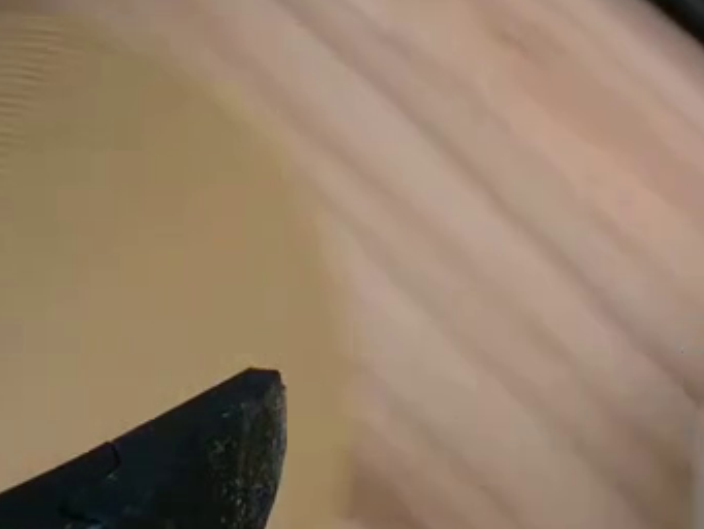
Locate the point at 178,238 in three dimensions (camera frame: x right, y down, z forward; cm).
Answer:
(-7.5, -1.1, 30.8)

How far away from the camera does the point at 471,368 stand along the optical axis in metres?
0.278

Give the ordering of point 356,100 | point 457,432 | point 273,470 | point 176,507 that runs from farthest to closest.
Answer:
1. point 356,100
2. point 457,432
3. point 273,470
4. point 176,507

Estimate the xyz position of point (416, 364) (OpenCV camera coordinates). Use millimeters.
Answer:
(28, 42, 281)

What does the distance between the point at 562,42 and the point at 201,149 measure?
0.586ft

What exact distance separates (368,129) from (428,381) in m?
0.119

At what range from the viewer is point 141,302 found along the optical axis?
30.2 centimetres

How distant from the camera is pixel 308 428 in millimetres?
280

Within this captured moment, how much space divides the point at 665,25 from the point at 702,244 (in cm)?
11.3

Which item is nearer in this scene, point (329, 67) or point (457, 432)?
point (457, 432)

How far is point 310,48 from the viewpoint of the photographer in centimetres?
32.7

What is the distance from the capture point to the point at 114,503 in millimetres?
65

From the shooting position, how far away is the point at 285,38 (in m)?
0.330

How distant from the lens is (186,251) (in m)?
0.306

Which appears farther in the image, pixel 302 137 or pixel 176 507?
pixel 302 137

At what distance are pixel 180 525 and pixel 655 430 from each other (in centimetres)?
24.0

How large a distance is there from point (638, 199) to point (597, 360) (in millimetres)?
77

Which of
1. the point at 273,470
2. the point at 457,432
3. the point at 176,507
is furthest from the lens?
the point at 457,432

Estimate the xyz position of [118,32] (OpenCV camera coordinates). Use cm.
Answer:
(-11.1, -11.3, 34.2)

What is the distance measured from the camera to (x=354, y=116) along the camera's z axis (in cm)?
31.5

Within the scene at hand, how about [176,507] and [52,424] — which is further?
[52,424]

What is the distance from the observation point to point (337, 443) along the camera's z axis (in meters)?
0.277

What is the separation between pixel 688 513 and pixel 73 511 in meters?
0.260
